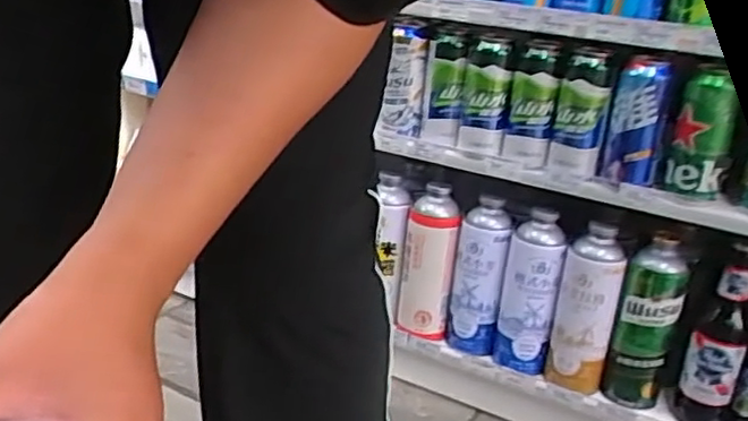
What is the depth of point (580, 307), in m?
0.987
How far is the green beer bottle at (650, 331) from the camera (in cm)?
100.2
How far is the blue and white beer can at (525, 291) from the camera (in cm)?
106.9
